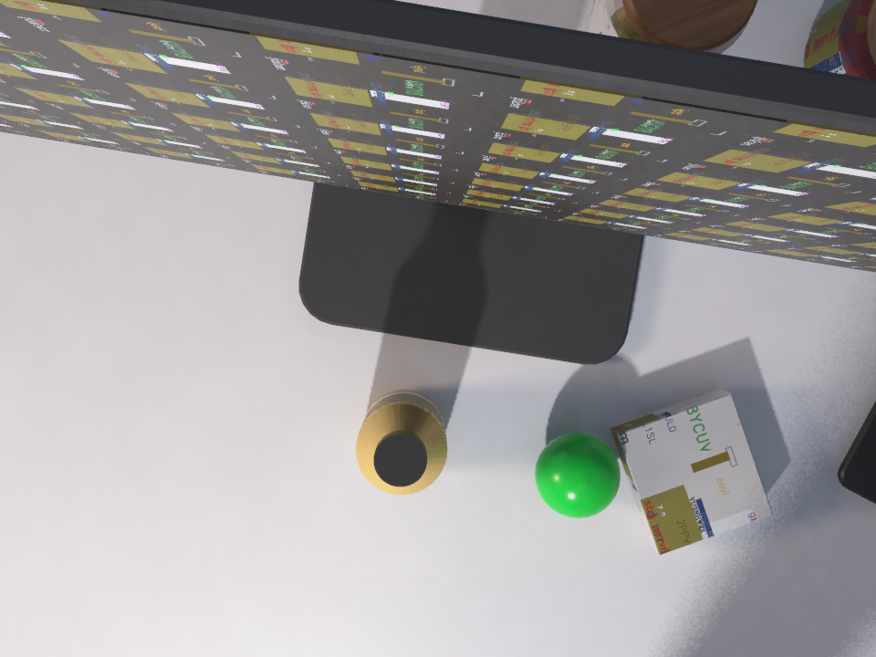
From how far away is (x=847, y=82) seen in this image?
183 millimetres

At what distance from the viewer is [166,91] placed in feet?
0.927

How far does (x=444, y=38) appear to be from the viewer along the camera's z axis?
181 millimetres

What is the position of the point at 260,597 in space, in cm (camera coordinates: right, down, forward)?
(-12.0, 18.2, 69.1)

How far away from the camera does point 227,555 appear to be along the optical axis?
689 mm

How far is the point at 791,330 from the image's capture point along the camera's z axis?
2.252ft

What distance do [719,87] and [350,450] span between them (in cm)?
53.0

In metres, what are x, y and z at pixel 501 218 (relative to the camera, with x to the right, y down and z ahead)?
(0.042, -0.072, 0.670)

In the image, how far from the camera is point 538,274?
26.46 inches

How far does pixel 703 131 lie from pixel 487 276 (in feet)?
1.500

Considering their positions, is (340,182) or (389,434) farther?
(389,434)

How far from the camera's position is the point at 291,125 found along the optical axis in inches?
12.32

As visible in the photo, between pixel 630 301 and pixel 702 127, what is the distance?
1.542 feet

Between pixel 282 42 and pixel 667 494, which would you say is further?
pixel 667 494

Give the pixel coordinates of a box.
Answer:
[691,471]

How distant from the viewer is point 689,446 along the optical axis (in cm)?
66.0

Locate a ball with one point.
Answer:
(578,475)

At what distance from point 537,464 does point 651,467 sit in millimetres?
75

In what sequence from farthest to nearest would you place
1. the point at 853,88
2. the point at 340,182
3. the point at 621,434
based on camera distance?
the point at 621,434 > the point at 340,182 > the point at 853,88
